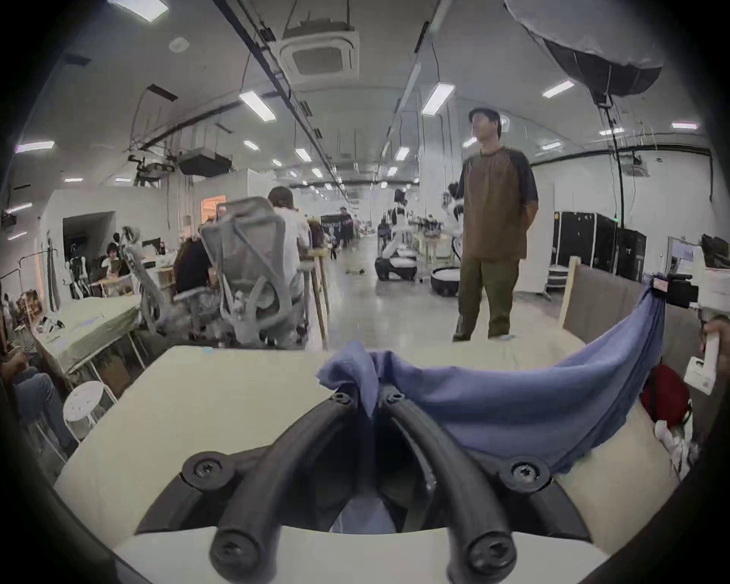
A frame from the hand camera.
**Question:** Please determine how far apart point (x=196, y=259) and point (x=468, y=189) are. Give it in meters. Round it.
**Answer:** Close to 1.8 m.

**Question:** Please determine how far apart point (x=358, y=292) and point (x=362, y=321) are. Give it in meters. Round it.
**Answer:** Close to 0.9 m.

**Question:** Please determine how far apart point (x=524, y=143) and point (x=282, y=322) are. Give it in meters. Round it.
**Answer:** Close to 8.5 m.

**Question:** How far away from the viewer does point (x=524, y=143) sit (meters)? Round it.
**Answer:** 4.8 m, roughly.

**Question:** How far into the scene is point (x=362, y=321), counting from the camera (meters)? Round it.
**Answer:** I'd say 2.2 m.

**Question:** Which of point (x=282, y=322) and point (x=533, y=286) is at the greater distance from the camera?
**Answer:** Point (x=533, y=286) is further.

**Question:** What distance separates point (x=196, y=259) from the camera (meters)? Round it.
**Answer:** It's 1.1 m away.

